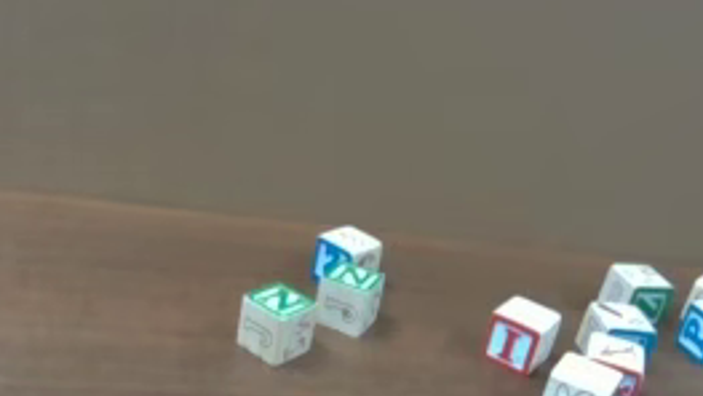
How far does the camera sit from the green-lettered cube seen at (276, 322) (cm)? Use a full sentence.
The z-distance from the camera to the green-lettered cube seen at (276, 322) is 44.8 centimeters.
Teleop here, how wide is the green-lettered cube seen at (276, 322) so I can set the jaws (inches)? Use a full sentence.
Width-wise, the green-lettered cube seen at (276, 322) comes in at 1.4 inches.
